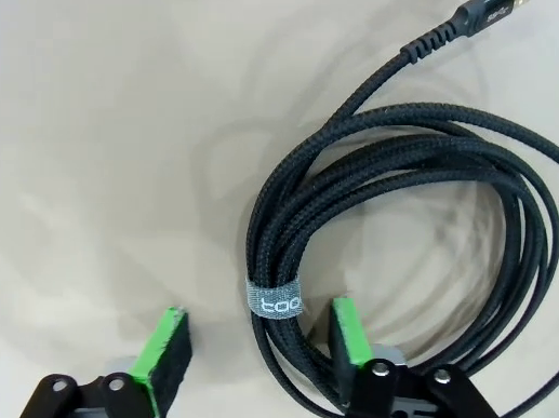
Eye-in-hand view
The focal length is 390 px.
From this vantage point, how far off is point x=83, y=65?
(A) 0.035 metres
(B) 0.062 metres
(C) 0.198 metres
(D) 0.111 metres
D
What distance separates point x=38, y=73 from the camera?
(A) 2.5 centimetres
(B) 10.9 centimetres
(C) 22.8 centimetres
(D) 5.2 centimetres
B
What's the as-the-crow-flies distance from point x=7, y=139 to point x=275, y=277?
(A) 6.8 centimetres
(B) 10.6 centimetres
B
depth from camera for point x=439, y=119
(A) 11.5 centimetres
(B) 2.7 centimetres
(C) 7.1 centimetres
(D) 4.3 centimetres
A
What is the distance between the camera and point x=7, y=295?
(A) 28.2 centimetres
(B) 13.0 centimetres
B
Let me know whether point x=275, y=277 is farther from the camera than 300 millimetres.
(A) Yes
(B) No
B
